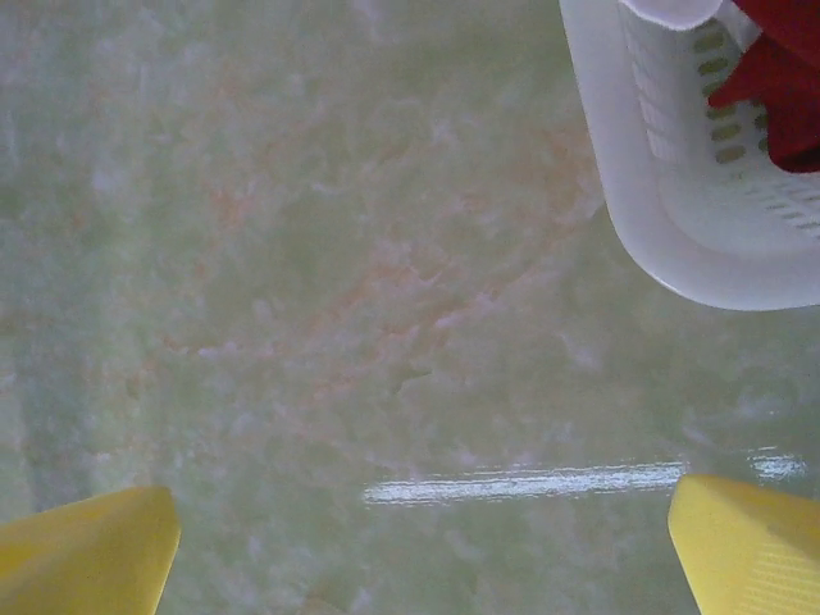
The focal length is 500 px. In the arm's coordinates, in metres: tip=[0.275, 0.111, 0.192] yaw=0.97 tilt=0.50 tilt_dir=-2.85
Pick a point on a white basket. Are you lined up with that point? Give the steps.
White basket: at (665, 219)
Where the gripper would land: (556, 335)
Gap right in the picture ≈ 0.043 m
Gap up in the picture ≈ 0.052 m
Picture right, in the arm's axes = (cos(yaw), sin(yaw)) = (cos(0.97), sin(0.97)) = (0.565, 0.825)
Picture up, in the arm's axes = (-sin(yaw), cos(yaw)) = (-0.825, 0.565)
Move = gap right × picture right + gap up × picture up = 0.043 × (0.565, 0.825) + 0.052 × (-0.825, 0.565) = (-0.019, 0.065) m
New position = tip + move = (0.275, 0.111) + (-0.019, 0.065) = (0.256, 0.176) m
Length of the move = √((-0.019)² + 0.065²) = 0.068 m
Lined up (within 0.02 m)? 0.068 ≥ 0.02, so no
